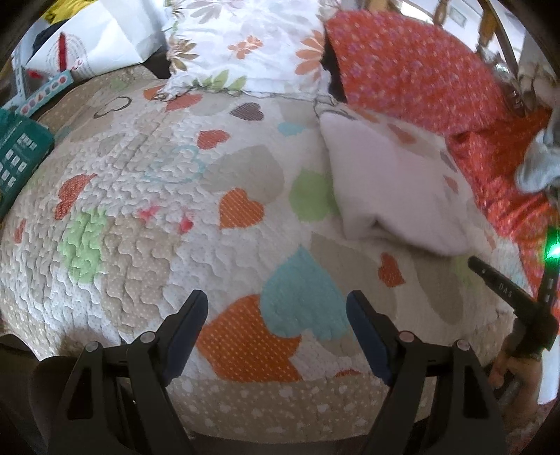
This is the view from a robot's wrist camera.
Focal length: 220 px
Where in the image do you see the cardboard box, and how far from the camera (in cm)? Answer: cardboard box not visible
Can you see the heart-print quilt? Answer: yep
